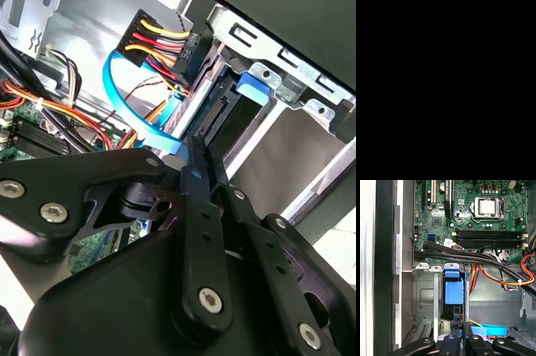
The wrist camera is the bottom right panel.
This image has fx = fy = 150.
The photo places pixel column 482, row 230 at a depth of 12.1 inches.
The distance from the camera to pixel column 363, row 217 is 13.0 inches.
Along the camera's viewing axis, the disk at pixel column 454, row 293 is 6.7 inches out.
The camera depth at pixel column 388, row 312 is 6.0 inches.
